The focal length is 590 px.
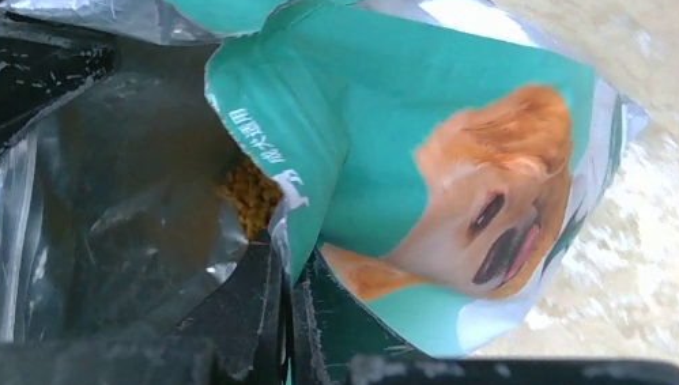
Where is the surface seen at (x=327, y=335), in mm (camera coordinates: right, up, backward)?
(-2, -20, -83)

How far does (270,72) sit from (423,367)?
9.4 cm

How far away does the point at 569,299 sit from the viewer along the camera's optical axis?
453mm

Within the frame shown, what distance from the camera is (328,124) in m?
0.131

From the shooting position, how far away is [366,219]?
0.503ft

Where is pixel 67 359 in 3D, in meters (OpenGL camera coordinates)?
(-0.015, -0.009, -0.032)

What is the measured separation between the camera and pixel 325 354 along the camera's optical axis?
0.247 ft

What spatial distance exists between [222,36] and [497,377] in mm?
97

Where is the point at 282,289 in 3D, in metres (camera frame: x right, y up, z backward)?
(-0.010, -0.017, -0.103)

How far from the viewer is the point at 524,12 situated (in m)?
0.449

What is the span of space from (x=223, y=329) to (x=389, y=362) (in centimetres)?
5.4

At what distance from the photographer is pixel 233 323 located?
0.086m

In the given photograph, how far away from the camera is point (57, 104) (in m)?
0.146

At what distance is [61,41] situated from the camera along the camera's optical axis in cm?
13.7

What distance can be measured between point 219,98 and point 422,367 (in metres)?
0.082

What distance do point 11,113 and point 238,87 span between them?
0.068 meters

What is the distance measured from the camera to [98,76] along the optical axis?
0.153 m
